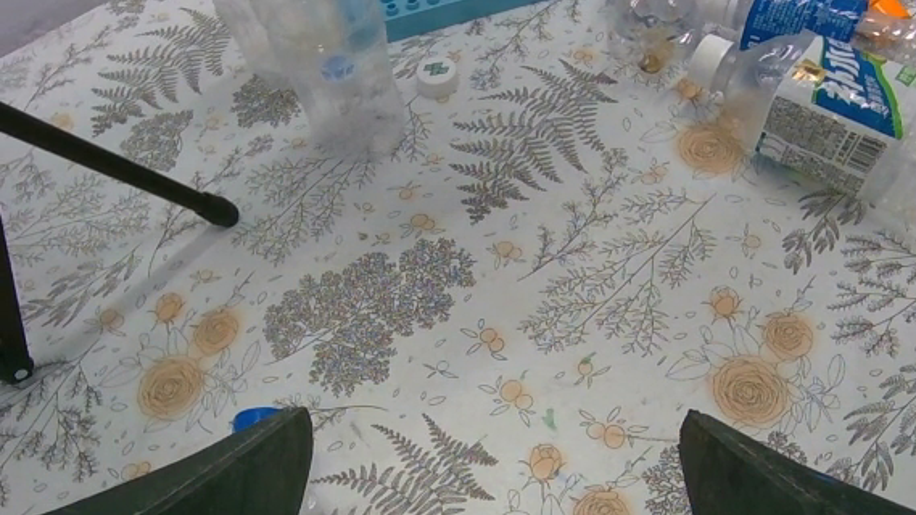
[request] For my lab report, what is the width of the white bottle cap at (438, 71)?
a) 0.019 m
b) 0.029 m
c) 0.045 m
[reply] b
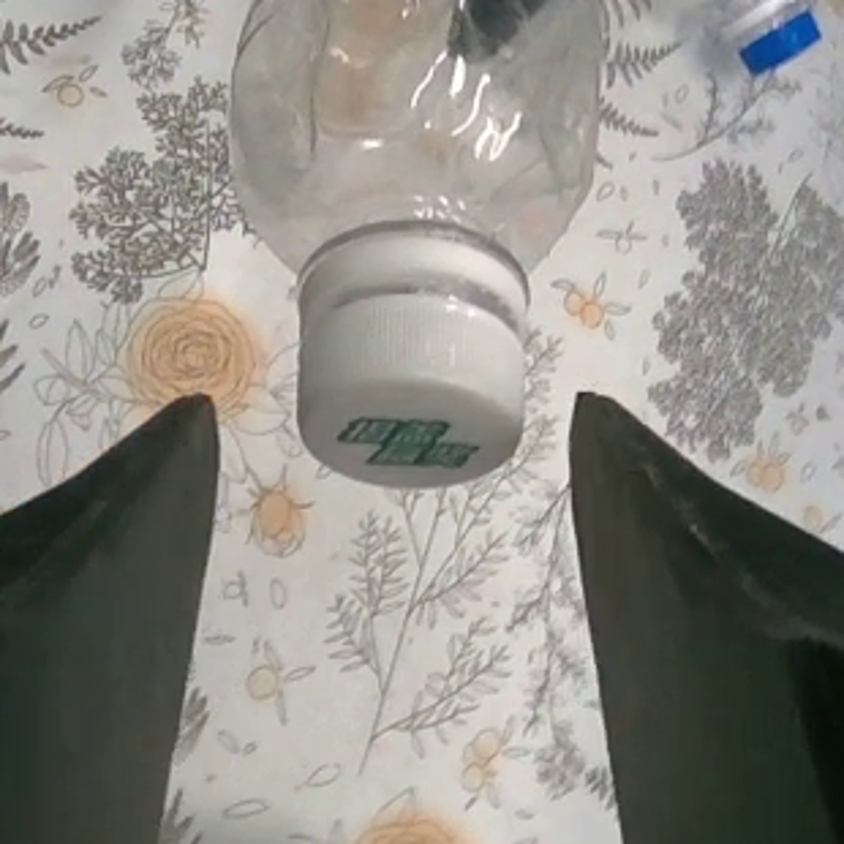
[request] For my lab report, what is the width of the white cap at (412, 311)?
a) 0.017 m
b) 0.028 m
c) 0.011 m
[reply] b
